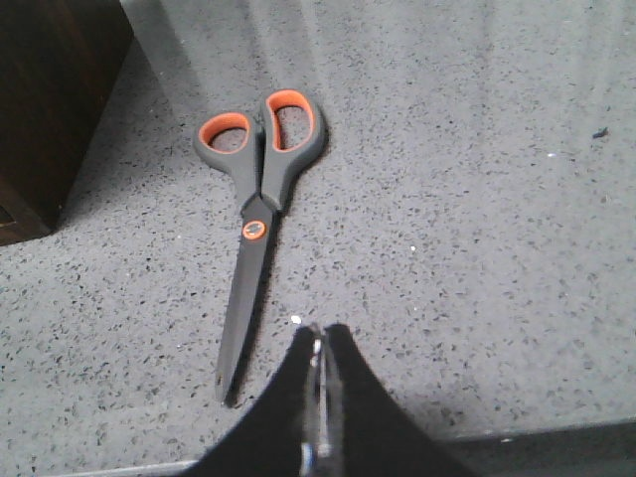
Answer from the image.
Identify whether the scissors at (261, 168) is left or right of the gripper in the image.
left

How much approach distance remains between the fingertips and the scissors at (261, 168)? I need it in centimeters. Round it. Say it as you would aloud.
sixteen centimetres

